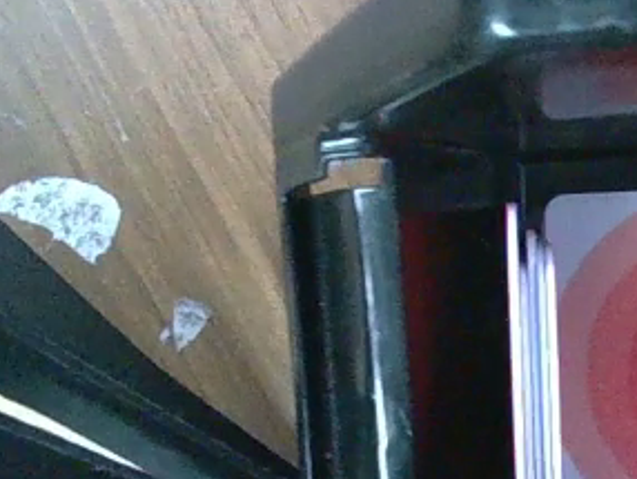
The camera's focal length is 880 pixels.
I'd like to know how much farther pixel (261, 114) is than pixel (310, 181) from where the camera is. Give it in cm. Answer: 5.2 cm
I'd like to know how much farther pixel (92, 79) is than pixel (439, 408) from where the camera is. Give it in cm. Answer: 6.2 cm
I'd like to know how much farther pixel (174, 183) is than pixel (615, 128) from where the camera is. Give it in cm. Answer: 6.6 cm
